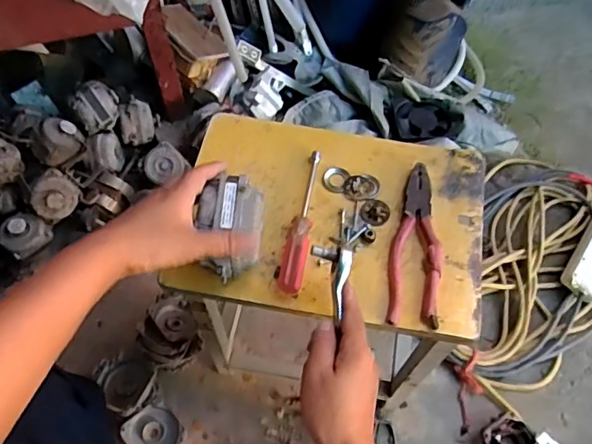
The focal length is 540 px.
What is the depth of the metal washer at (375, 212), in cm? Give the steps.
Opposite edges: (359, 212), (390, 212)
Physical size parallel to the image plane ~ 3.5 cm
Size in the image = 390 - 359 = 31 px
Depth = focal length * physical size / size in the image = 540 * 3.5 / 31 = 61.0 cm
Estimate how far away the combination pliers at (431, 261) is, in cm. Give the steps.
Opposite edges: (410, 171), (398, 320)
Physical size parallel to the image plane ~ 16.1 cm
Size in the image = sqrt((410 - 398)**2 + (320 - 171)**2) = 149 px
Depth = focal length * physical size / size in the image = 540 * 16.1 / 149 = 58.3 cm
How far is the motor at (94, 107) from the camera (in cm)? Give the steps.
Opposite edges: (80, 85), (112, 128)
Physical size parallel to the image plane ~ 10.4 cm
Size in the image = sqrt((112 - 80)**2 + (128 - 85)**2) = 54 px
Depth = focal length * physical size / size in the image = 540 * 10.4 / 54 = 104.0 cm
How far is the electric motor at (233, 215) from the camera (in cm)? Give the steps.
Opposite edges: (239, 175), (224, 283)
Physical size parallel to the image plane ~ 10.8 cm
Size in the image = sqrt((239 - 224)**2 + (283 - 175)**2) = 109 px
Depth = focal length * physical size / size in the image = 540 * 10.8 / 109 = 53.5 cm
